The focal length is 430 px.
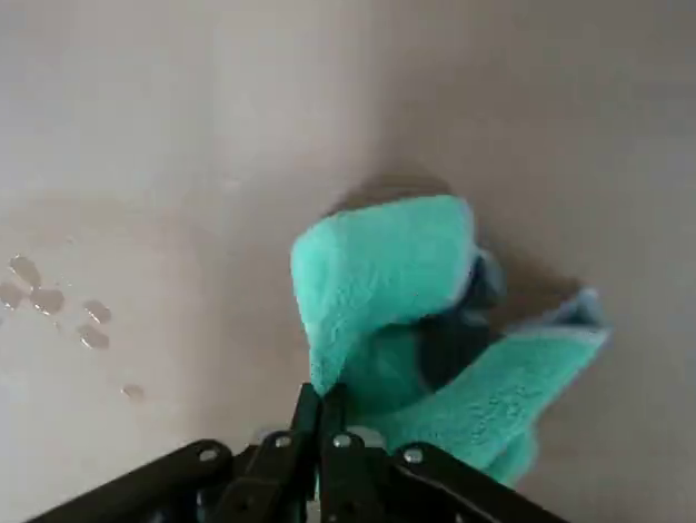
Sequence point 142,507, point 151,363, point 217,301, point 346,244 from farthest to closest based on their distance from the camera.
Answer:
point 151,363
point 217,301
point 346,244
point 142,507

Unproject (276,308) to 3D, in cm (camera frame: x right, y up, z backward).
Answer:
(-3.6, -2.4, -21.9)

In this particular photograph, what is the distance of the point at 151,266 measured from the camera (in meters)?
0.222

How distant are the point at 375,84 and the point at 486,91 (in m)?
0.040

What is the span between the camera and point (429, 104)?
159 mm

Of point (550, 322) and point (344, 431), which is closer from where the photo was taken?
point (344, 431)

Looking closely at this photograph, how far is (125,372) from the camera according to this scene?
0.268m

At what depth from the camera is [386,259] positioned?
151 mm

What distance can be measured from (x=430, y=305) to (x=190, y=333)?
0.472 ft

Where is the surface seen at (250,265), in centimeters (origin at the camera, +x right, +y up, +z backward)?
(-4.7, -0.2, -21.0)

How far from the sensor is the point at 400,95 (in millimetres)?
160

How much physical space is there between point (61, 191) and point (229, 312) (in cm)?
10.1

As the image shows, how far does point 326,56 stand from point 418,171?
55 mm

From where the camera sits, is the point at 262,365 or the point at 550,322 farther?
the point at 262,365

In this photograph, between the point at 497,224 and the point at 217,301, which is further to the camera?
the point at 217,301

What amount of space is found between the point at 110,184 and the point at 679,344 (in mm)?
267

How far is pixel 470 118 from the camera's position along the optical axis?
0.520 ft

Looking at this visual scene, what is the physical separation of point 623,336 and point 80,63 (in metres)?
0.259

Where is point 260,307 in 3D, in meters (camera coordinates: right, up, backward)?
(-0.045, -0.024, -0.221)

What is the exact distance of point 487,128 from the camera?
159 millimetres

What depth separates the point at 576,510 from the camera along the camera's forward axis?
0.246 meters

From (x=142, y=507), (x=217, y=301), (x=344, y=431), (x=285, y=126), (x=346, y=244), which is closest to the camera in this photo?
(x=142, y=507)

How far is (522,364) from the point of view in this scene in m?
0.160
